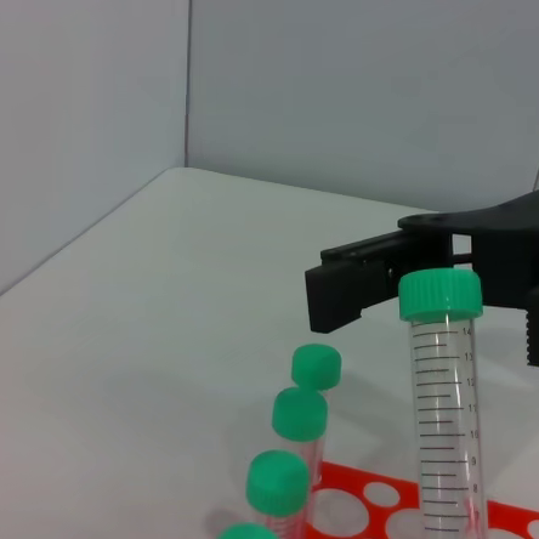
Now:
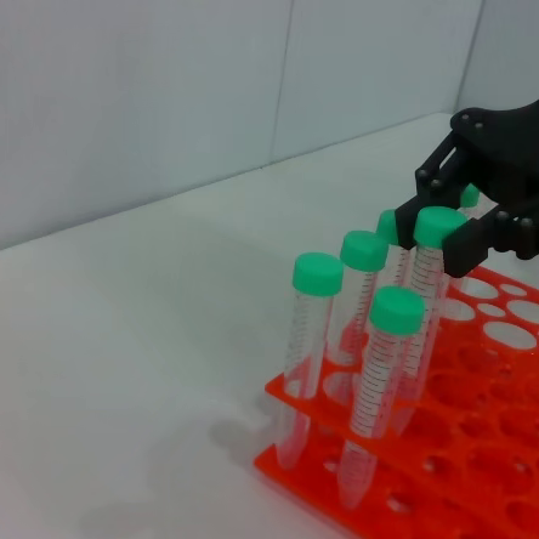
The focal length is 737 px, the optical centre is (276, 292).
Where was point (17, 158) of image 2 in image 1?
out of view
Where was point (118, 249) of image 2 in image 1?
out of view
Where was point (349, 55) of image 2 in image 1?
[51, 140]
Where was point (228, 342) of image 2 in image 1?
out of view
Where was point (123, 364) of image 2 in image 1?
out of view
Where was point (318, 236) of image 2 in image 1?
[77, 422]
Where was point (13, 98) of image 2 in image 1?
out of view
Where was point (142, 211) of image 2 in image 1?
out of view
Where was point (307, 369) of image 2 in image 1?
out of view
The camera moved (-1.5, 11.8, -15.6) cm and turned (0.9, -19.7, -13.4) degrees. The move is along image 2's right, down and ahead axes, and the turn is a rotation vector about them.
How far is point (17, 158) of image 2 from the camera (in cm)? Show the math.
In image 1: out of view, so can't triangulate
Estimated depth: about 49.6 cm
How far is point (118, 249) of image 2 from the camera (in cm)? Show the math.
In image 1: out of view, so can't triangulate
Estimated depth: about 53.8 cm
